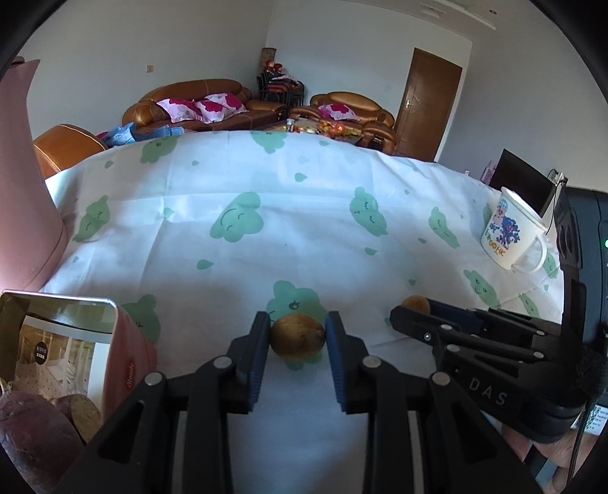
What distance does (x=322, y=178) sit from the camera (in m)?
0.25

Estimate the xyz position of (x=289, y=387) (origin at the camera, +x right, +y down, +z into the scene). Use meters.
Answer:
(-0.005, 0.073, 0.118)

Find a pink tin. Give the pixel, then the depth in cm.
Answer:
(129,364), 7.9 cm

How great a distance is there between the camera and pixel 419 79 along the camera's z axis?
2563mm

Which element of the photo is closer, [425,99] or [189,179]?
[189,179]

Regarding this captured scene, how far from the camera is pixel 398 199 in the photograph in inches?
10.68

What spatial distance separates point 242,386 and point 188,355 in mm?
71

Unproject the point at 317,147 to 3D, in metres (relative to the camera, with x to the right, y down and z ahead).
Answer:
(0.024, -0.133, 0.252)

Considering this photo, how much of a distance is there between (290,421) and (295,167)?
0.24m

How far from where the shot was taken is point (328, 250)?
0.21m

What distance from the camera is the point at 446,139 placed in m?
3.03

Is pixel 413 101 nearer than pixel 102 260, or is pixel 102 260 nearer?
pixel 102 260

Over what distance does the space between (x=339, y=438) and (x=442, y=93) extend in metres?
4.50

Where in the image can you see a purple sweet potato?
[34,437]

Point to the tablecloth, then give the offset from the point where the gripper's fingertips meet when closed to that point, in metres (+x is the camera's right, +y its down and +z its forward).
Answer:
(266,243), offset (-0.027, -0.049, 0.071)

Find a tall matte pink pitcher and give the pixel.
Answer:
(22,182)

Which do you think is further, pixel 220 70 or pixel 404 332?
pixel 220 70

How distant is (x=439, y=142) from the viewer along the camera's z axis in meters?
3.14

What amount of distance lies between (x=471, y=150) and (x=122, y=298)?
3.64m

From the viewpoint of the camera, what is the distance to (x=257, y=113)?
96.86 inches

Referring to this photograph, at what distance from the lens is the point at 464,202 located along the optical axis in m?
0.29

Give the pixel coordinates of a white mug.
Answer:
[509,235]
